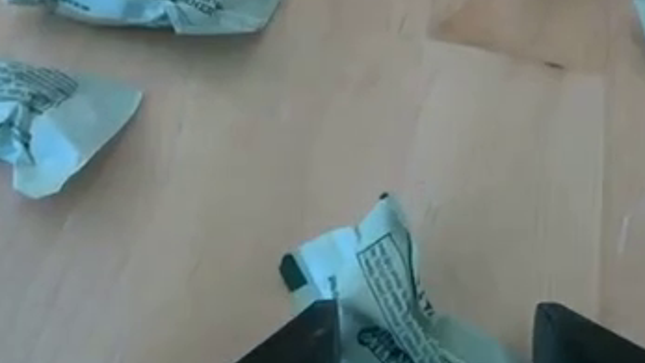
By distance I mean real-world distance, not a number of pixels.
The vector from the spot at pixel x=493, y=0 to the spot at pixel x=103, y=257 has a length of 4.1 inches.
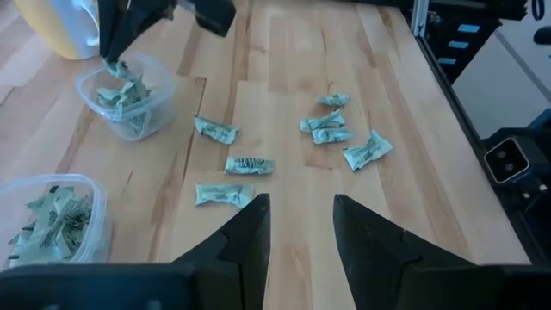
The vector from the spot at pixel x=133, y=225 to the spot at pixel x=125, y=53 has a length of 10.6 inches.
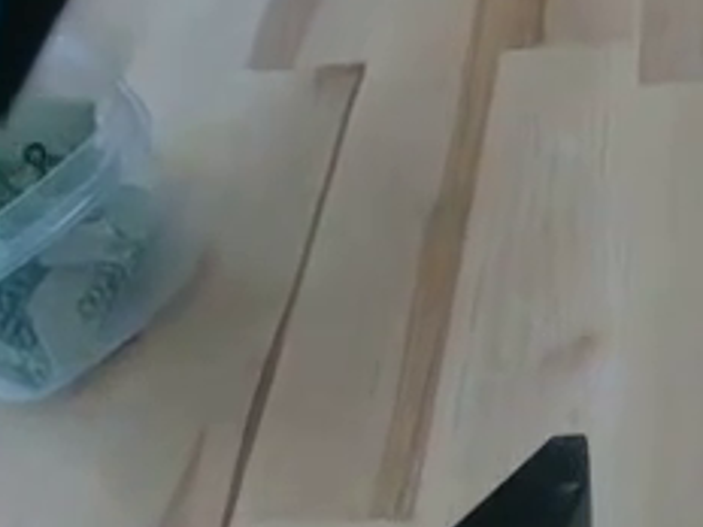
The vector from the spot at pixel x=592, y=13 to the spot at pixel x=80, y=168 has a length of 6.2 inches.
